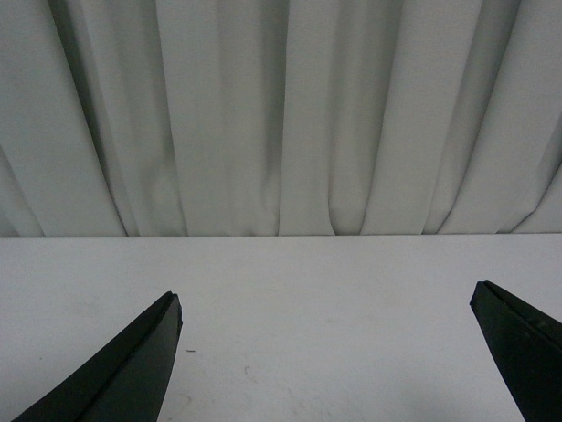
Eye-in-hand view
Input: Less than 0.3 metres from the camera: is that where the table at x=309, y=281 is?
a) No
b) Yes
Output: a) No
Input: Who is nearer to the camera, pixel x=408, y=376 or pixel x=65, y=114?
a) pixel x=65, y=114
b) pixel x=408, y=376
Output: b) pixel x=408, y=376
Input: What depth does the camera see pixel x=75, y=109 at?
a) 0.311 metres
b) 0.471 metres
Output: b) 0.471 metres
Input: How much larger is the depth of pixel x=270, y=280 than that of pixel x=143, y=354?
a) 0.243 metres
b) 0.431 metres
c) 1.356 metres
d) 0.765 metres
Output: b) 0.431 metres
Input: Where along the depth axis is pixel x=424, y=126, counting from the camera?
a) 0.705 metres
b) 0.464 metres
Output: b) 0.464 metres
